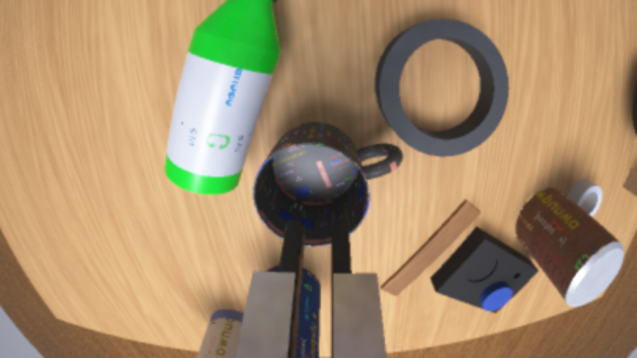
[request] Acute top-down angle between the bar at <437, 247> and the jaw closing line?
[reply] 56 deg
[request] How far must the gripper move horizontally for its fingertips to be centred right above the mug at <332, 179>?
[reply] 0.6 cm
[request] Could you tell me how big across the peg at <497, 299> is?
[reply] 3.9 cm
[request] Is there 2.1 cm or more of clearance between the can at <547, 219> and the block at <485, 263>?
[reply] no
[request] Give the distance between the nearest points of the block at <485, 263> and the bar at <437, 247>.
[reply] 1.2 cm
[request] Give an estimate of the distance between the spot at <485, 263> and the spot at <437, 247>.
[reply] 5.9 cm
